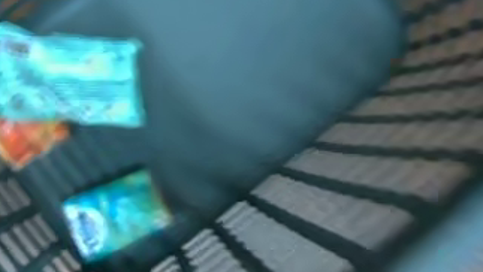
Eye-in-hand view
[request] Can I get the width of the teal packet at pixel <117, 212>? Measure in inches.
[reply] 2.0 inches.
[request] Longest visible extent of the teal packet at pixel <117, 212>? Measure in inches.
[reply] 3.0 inches.
